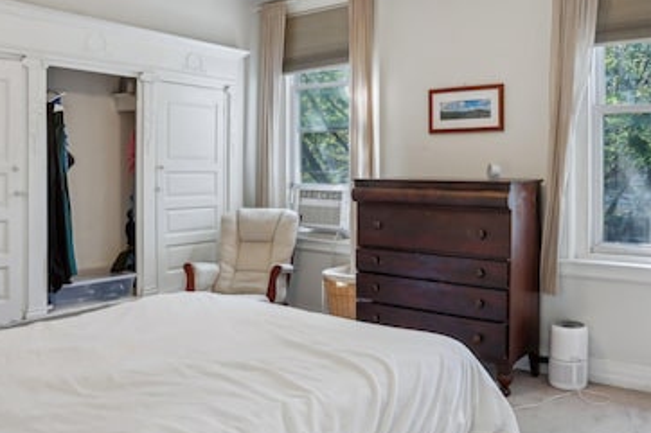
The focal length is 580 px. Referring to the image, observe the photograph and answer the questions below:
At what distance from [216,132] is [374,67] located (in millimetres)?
1508

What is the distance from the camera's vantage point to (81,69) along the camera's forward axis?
4.30 m

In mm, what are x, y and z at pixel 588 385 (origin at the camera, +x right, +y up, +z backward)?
(1578, -1016, -3342)

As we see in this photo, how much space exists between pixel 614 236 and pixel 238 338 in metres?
2.47

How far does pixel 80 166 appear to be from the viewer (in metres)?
4.72

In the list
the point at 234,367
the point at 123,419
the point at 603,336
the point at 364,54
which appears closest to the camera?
the point at 123,419

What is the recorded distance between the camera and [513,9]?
364cm

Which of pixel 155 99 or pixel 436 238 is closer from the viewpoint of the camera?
pixel 436 238

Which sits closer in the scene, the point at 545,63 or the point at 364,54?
the point at 545,63

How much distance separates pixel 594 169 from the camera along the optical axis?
3442mm

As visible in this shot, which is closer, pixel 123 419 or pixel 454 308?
pixel 123 419

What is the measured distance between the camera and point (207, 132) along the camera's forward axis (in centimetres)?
501

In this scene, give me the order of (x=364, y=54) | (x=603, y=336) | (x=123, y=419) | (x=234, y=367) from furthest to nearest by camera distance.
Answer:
(x=364, y=54), (x=603, y=336), (x=234, y=367), (x=123, y=419)

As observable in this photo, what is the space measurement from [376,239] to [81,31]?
97.5 inches

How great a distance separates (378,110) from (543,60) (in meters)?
1.33

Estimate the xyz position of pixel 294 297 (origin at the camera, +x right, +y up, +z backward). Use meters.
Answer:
(-0.24, -0.69, -5.16)

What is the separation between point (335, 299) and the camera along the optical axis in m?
4.30

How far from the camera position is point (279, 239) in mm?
4624

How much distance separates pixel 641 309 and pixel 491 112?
1.57 meters

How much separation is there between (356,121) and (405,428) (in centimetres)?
305

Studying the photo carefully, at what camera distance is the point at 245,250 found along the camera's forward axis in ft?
15.5

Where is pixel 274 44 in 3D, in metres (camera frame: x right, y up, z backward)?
(-0.42, 1.50, -5.12)

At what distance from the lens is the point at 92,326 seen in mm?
2376
